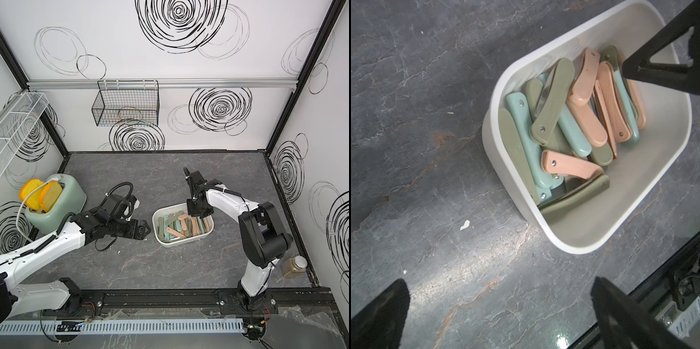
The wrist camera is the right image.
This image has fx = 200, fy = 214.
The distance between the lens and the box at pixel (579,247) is 0.173 metres.
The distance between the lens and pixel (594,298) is 0.097 metres.
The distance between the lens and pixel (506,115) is 0.188 metres.
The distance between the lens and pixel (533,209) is 0.152 metres.
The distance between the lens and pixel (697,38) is 0.167 metres.
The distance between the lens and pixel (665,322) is 0.337 metres.
